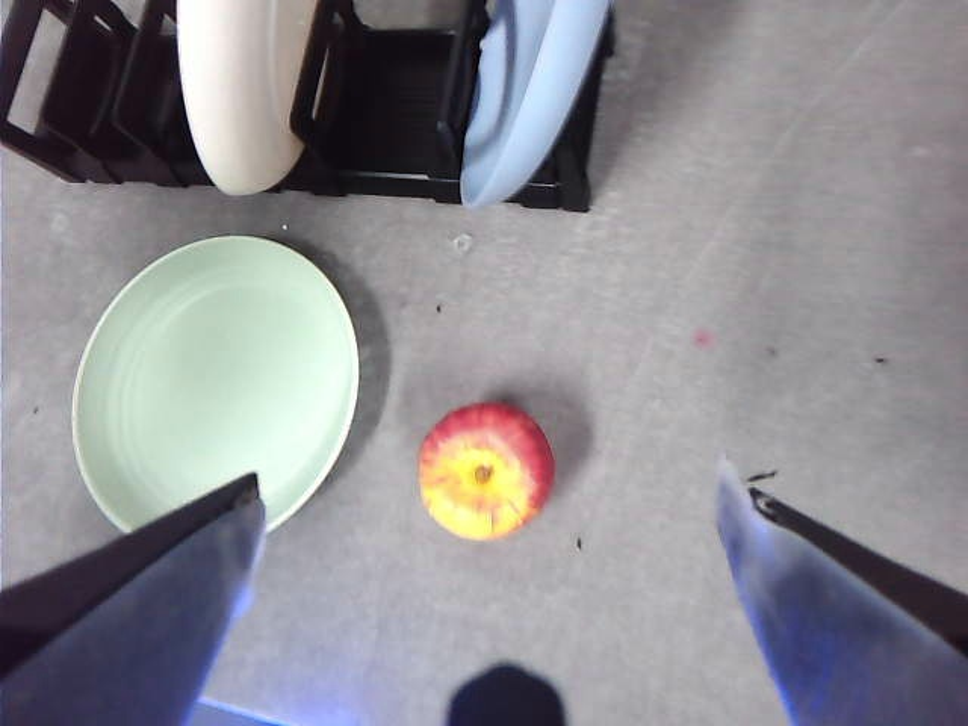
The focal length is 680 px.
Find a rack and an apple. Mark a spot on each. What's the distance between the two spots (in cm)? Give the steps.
Rack: at (384, 124), depth ≈ 46.0 cm
Apple: at (486, 457), depth ≈ 33.5 cm
Gap across the image ≈ 21.8 cm
Depth gap = 46.0 − 33.5 = 12.5 cm
Distance = √(gap across the image² + depth gap²) = √(21.8² + 12.5²) = 25.1 cm
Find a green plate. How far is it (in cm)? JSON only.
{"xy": [220, 371], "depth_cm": 45.3}
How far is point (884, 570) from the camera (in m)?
0.095
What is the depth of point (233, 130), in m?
0.335
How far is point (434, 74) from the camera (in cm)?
45.9
